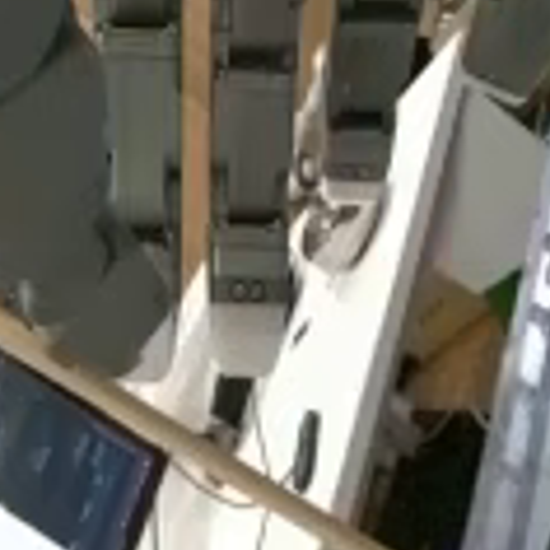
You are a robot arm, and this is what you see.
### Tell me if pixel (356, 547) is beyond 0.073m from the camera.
yep

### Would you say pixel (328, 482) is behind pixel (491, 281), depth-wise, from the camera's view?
nope

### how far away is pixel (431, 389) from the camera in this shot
1.954m

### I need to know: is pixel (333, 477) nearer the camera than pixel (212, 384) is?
yep

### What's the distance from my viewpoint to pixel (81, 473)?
0.805m

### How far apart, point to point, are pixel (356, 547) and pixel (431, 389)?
1.879m

